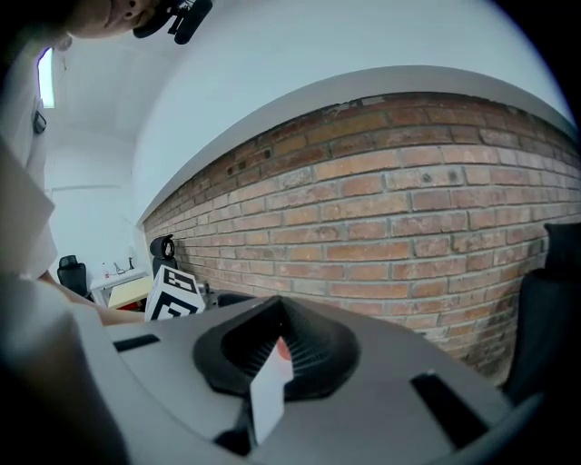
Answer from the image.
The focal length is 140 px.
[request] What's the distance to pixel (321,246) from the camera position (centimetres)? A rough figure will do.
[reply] Pixel (321,246) lies at roughly 39 cm from the camera.
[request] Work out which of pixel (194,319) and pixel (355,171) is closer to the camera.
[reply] Out of pixel (194,319) and pixel (355,171), closest to the camera is pixel (194,319).
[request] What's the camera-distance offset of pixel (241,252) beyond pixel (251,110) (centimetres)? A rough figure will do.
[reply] How much farther pixel (241,252) is than pixel (251,110) from the camera: 26 cm.
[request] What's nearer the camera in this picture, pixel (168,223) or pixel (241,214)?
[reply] Between pixel (168,223) and pixel (241,214), the one more in the foreground is pixel (241,214).
